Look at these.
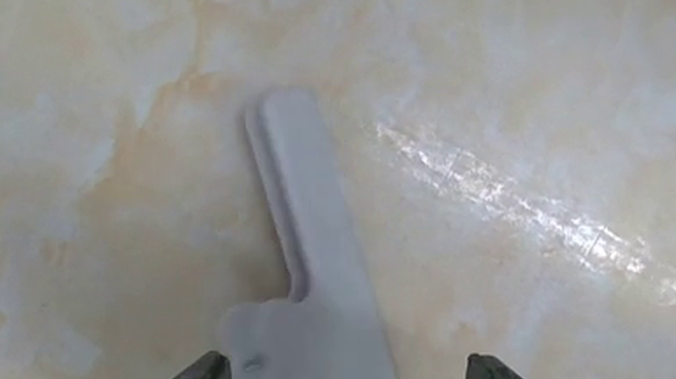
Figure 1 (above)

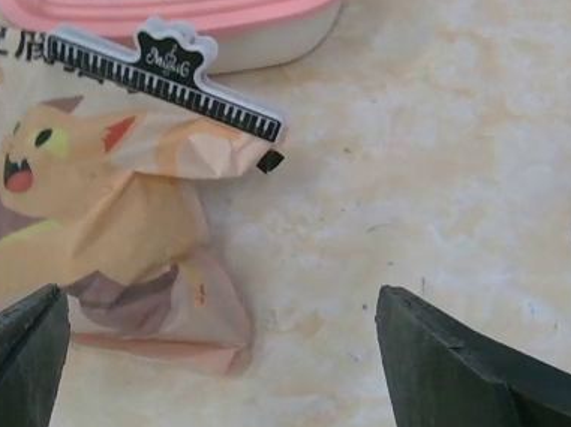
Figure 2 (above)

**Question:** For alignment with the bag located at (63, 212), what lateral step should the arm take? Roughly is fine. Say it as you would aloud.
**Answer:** left nine centimetres

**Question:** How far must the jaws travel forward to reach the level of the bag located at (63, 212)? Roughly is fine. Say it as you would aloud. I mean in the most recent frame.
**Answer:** thirteen centimetres

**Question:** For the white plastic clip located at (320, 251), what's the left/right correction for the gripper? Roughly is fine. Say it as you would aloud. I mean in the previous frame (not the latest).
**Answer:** left one centimetre

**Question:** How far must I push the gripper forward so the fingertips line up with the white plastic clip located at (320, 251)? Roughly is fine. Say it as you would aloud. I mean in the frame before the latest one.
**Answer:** five centimetres

